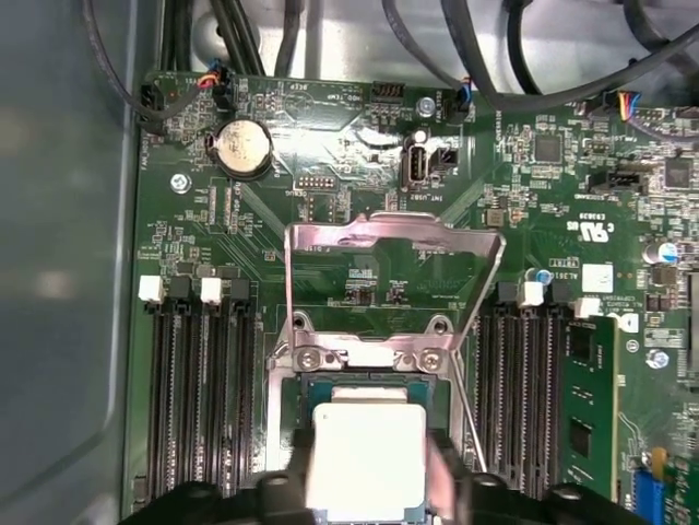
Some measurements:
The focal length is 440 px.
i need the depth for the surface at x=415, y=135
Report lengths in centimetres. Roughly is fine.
16 cm
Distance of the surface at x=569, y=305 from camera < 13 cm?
no
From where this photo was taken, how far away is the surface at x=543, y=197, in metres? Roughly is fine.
0.18 m
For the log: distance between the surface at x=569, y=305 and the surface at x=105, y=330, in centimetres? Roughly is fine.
17 cm
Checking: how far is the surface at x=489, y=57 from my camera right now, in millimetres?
191 mm
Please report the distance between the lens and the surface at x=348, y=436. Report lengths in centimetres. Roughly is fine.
15 cm
